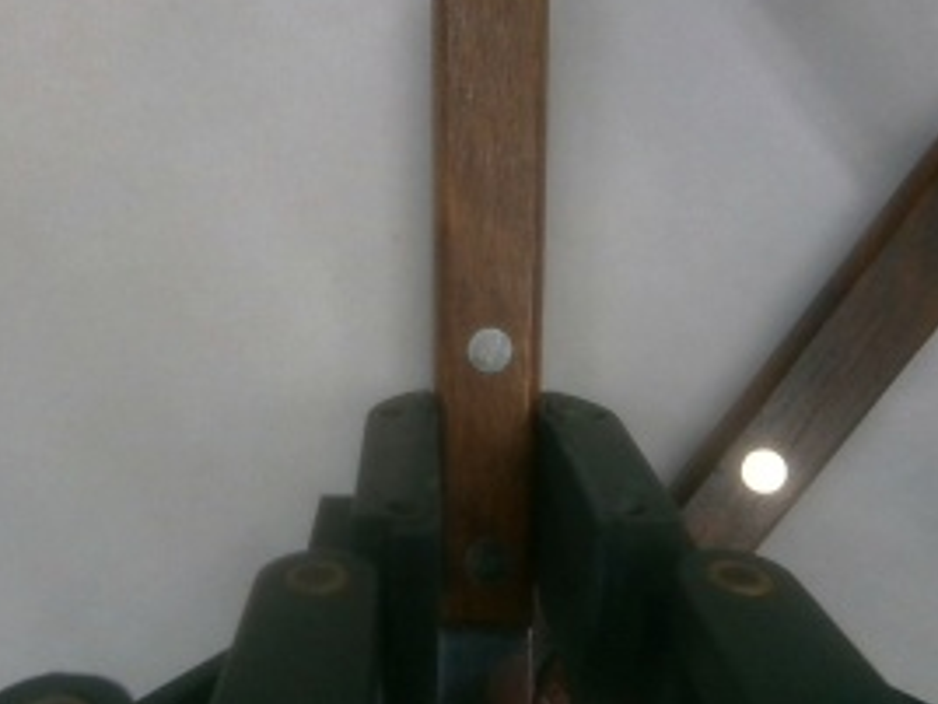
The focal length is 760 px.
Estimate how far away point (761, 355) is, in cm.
11.5
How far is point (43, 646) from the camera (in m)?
0.117
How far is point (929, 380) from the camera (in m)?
0.114
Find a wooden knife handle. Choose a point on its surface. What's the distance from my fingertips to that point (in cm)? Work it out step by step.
Where the fingertips would meet: at (479, 449), depth ≈ 11.2 cm
Wooden knife handle: at (488, 246), depth ≈ 8.6 cm
Ahead = object depth − fingertip depth = 8.6 − 11.2 = -2.6 cm
Right of the fingertips ≈ -0.1 cm
Down from the fingertips ≈ -2.4 cm
Straight-line distance = √(ahead² + right² + down²) = √((-2.6)² + (-0.1)² + (-2.4)²) = 3.5 cm
